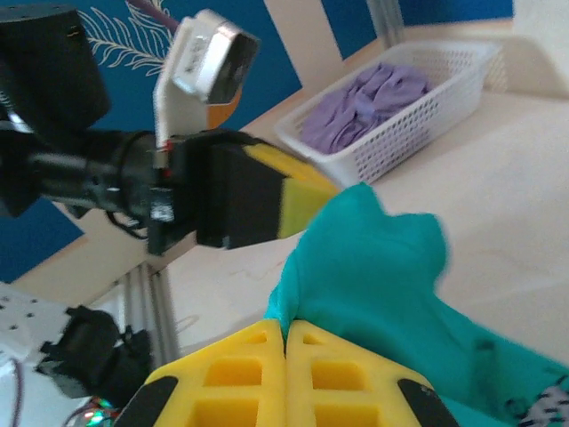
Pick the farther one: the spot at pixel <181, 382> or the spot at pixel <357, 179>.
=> spot at pixel <357, 179>
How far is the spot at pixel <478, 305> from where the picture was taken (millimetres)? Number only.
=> 364
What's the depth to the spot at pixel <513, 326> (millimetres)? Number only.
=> 333
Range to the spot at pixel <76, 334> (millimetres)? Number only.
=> 407
